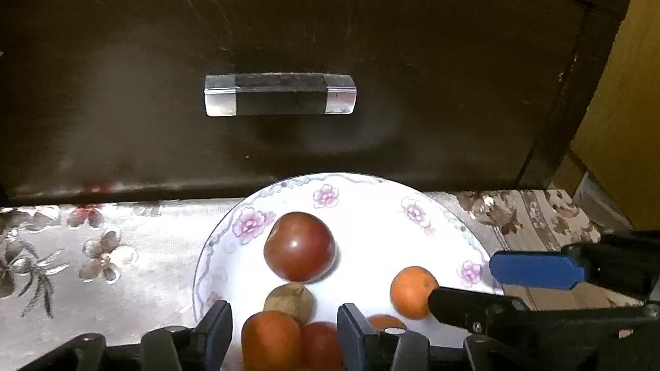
If the wrist camera were aimed at the orange at pixel x=413, y=291, which way should it pan to aim at the brown round fruit at pixel x=289, y=300, left or right?
Answer:
left
After the brown round fruit at pixel x=289, y=300 and the orange at pixel x=413, y=291 trade places, the brown round fruit at pixel x=289, y=300 ends up on which side of where it started in the image, right or left?
Answer:
right
